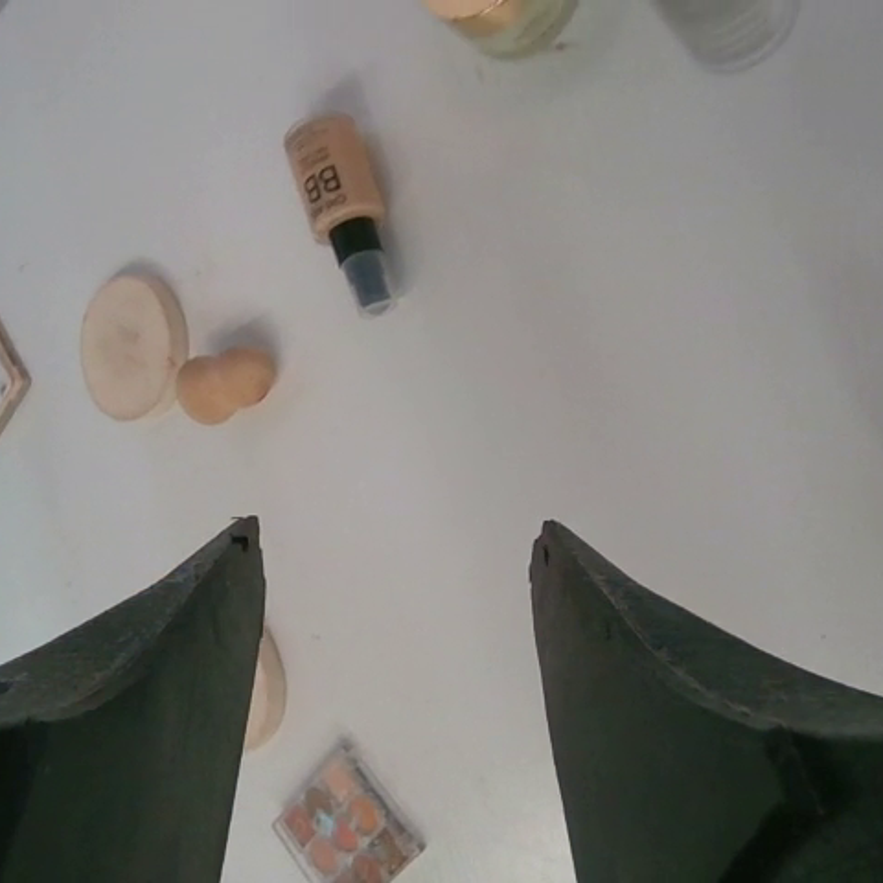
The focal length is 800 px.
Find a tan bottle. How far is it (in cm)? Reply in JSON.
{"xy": [326, 148], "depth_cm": 36.6}
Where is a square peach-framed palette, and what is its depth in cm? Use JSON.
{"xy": [348, 836], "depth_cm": 41.3}
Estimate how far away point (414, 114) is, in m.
0.38
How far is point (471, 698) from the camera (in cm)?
37.3
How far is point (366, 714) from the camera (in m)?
0.41
